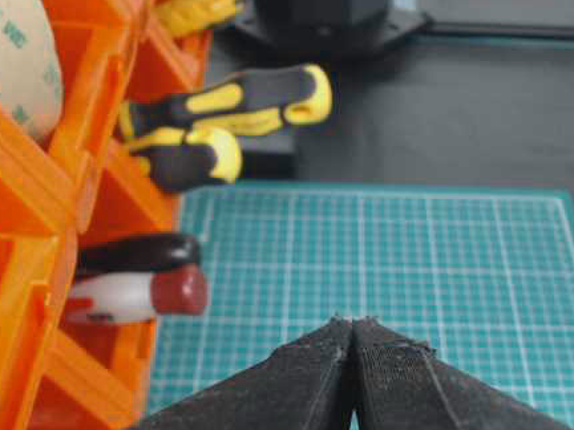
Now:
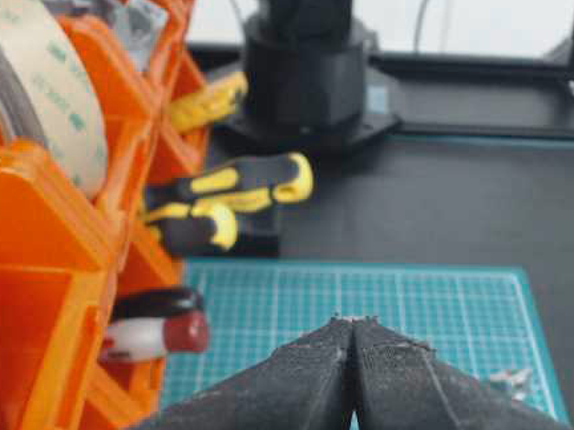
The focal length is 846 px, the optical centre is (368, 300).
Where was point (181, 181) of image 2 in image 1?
[175, 98]
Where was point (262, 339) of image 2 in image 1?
[276, 273]
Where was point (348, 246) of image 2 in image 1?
[372, 165]
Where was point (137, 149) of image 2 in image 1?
[108, 67]
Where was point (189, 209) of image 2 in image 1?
[183, 135]
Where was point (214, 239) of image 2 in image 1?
[214, 172]
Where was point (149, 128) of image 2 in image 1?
[125, 38]
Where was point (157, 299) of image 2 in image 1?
[144, 247]
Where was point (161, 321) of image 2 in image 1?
[148, 277]
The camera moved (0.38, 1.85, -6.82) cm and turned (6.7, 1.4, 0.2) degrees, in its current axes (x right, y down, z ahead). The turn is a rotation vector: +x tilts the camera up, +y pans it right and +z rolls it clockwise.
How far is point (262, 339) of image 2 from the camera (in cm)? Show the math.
In image 1: (276, 273)
Lens distortion: small
Corrected for the turn = (276, 273) rotated by (-6.7, -1.4, -0.2) degrees = (255, 373)
Shift in y = 373 - 339 = 34 px
Pixels from centre = 373 - 300 = 73 px
Depth = (focal length * move down - pixels from centre * move ahead) / shift = (846 * 1.85 - 73 * (-6.82)) / 34 = (1565.1 - (-497.86)) / 34 = 2062.96 / 34 = 60.7 cm
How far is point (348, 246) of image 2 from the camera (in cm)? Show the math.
In image 1: (372, 165)
Lens distortion: small
Corrected for the turn = (372, 165) rotated by (-6.7, -1.4, -0.2) degrees = (351, 265)
Shift in y = 265 - 246 = 19 px
Pixels from centre = 265 - 300 = -35 px
Depth = (focal length * move down - pixels from centre * move ahead) / shift = (846 * 1.85 - (-35) * (-6.82)) / 19 = (1565.1 - 238.7) / 19 = 1326.4 / 19 = 69.8 cm
